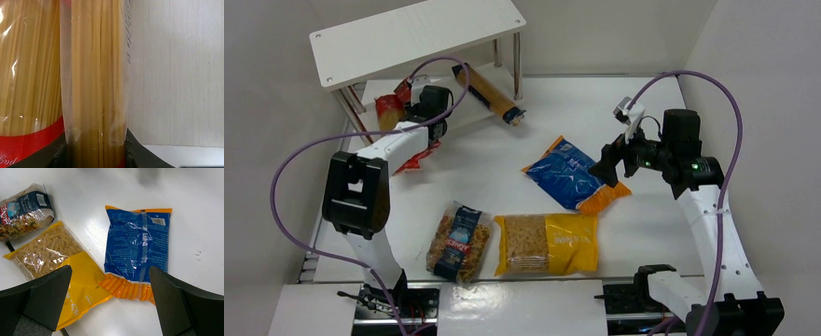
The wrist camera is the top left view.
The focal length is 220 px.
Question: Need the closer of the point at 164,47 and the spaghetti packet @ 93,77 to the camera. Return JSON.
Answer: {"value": "spaghetti packet @ 93,77"}

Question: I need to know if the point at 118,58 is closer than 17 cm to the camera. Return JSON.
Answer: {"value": true}

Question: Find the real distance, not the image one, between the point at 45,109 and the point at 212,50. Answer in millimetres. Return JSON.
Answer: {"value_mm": 140}

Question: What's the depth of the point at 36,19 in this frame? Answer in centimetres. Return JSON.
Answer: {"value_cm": 17.5}

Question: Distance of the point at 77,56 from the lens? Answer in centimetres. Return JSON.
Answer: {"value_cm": 10.9}

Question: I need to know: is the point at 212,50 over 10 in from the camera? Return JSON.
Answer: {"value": false}

